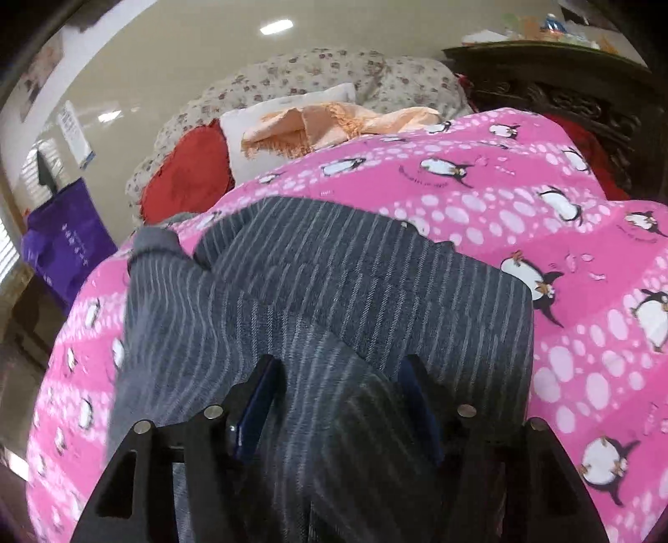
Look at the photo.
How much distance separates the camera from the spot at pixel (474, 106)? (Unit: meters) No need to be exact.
0.66 meters
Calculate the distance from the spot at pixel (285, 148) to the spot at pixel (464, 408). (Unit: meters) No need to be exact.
0.64 meters
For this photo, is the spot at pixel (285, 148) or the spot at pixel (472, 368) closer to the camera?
The spot at pixel (472, 368)
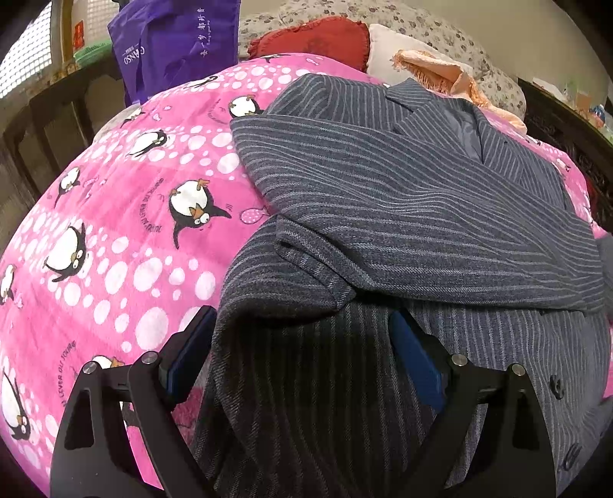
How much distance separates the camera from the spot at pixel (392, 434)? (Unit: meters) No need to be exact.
0.07 meters
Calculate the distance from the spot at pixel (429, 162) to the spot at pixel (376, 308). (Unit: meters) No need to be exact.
0.13 meters
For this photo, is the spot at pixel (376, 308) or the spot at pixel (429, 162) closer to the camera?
The spot at pixel (376, 308)
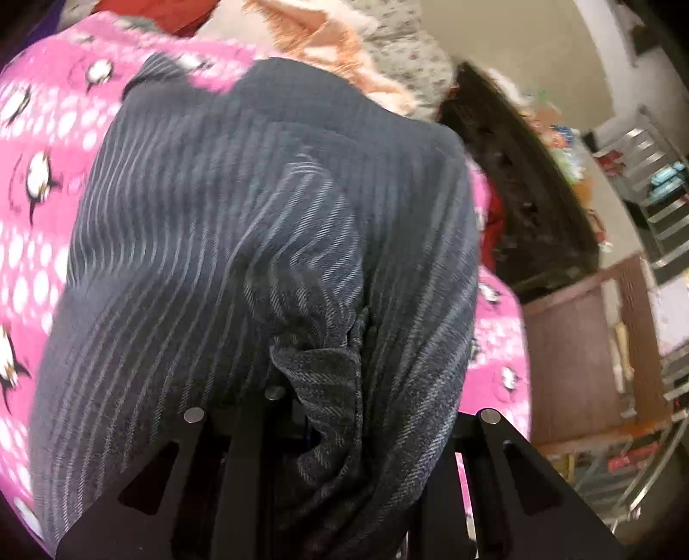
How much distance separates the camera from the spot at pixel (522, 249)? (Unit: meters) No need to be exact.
0.63 meters
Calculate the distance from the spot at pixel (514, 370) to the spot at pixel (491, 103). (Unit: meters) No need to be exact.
0.94 meters
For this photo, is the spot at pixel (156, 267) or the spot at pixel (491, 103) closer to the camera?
The spot at pixel (156, 267)
